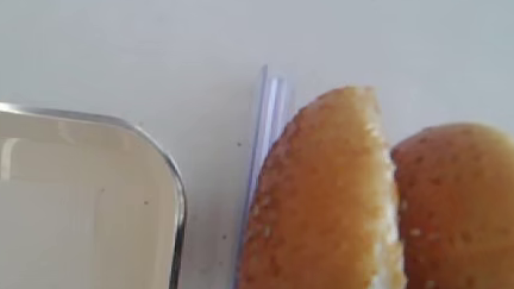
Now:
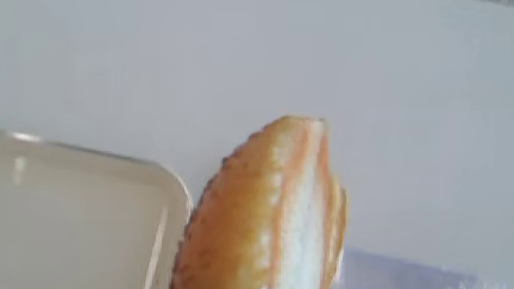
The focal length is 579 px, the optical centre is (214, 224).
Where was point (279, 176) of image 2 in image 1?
moved
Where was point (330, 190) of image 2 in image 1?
moved
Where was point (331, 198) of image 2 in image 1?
moved
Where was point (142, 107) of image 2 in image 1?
[74, 4]
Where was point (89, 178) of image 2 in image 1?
[0, 148]
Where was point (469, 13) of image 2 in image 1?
out of view
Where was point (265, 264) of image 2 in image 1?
moved
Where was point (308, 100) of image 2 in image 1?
out of view
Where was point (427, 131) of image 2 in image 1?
out of view
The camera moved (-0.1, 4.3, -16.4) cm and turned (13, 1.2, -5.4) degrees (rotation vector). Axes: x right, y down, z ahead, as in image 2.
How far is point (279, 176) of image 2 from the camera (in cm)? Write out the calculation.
In image 1: it moved, so can't triangulate
Depth by eye: about 12.6 cm
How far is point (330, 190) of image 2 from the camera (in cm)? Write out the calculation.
In image 1: it moved, so can't triangulate
Depth by eye: about 15.6 cm
